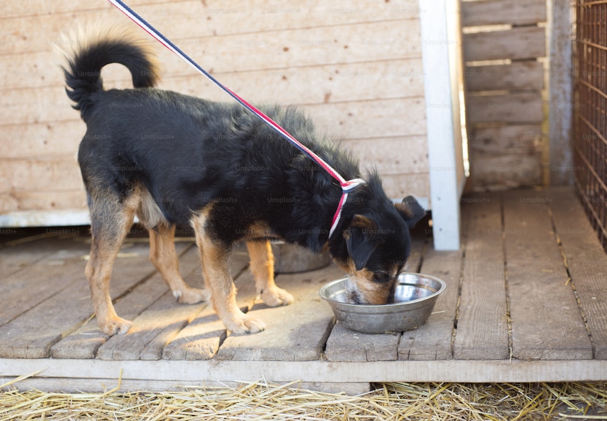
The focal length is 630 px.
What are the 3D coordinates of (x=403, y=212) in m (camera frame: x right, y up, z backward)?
(0.50, -0.01, -3.20)

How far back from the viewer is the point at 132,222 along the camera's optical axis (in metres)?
3.47

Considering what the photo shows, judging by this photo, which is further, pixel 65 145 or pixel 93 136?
pixel 65 145

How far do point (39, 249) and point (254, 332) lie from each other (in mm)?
2887

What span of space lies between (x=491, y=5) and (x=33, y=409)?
4.99 metres

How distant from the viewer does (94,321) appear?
3.59m

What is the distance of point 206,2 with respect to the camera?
4449 mm

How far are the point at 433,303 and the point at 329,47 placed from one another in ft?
6.84

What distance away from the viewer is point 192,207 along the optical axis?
331 centimetres

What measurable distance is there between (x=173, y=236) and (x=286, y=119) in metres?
1.10

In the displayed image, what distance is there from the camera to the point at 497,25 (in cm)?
587

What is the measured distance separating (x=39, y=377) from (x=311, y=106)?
246cm

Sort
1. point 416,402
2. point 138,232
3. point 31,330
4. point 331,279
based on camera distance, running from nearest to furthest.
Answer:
point 416,402 → point 31,330 → point 331,279 → point 138,232

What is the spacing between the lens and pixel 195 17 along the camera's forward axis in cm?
449

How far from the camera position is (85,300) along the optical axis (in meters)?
3.96

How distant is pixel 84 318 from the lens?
364 centimetres

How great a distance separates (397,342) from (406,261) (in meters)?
0.38

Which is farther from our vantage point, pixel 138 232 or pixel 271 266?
pixel 138 232

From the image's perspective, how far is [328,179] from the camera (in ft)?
10.2

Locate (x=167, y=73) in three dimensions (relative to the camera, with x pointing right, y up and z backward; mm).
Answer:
(-991, 1000, -4617)

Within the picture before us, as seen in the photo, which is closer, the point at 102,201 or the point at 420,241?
the point at 102,201

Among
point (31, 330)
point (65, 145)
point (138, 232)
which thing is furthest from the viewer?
point (138, 232)

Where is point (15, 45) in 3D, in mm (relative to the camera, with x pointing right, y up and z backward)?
(-2145, 1227, -4727)
